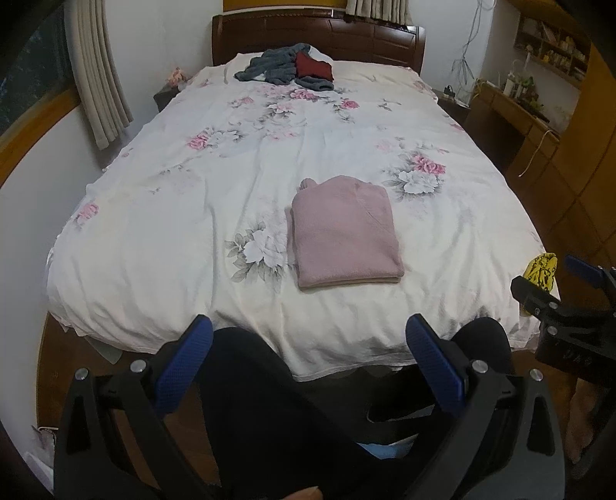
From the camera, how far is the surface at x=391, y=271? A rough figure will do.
20 inches
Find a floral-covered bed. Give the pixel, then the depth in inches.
x=193, y=215, 22 inches
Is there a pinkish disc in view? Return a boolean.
false
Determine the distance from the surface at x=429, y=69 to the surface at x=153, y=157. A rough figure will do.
95 inches
